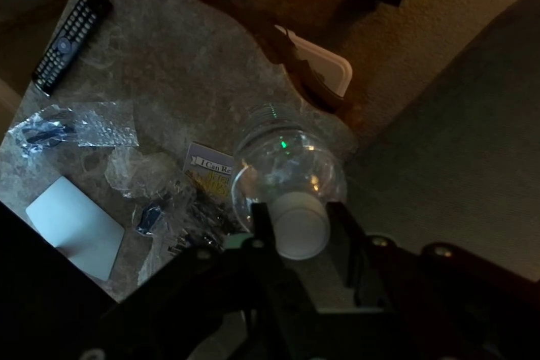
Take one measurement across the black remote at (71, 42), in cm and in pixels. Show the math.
Real span ≈ 4.6 cm
Opposite edges: (58, 33), (80, 49)
Span in the image = √((80 − 58)² + (49 − 33)²) = 27 px
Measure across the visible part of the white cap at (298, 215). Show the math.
Real span ≈ 3.0 cm
Opposite edges: (293, 192), (307, 257)
Span in the image = √((307 − 293)² + (257 − 192)²) = 66 px
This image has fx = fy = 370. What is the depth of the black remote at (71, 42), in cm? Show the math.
Distance = focal length × real span ÷ span in the image = 370 × 4.6 ÷ 27 = 63.0 cm
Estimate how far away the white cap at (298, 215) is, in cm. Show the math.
Distance = focal length × real span ÷ span in the image = 370 × 3.0 ÷ 66 = 16.8 cm
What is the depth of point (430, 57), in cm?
102.6
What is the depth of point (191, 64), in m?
0.616
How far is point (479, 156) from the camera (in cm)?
41.3
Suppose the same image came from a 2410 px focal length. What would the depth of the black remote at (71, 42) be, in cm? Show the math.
Distance = focal length × real span ÷ span in the image = 2410 × 4.6 ÷ 27 = 410.6 cm
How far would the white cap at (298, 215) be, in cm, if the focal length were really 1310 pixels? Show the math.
Distance = focal length × real span ÷ span in the image = 1310 × 3.0 ÷ 66 = 59.5 cm
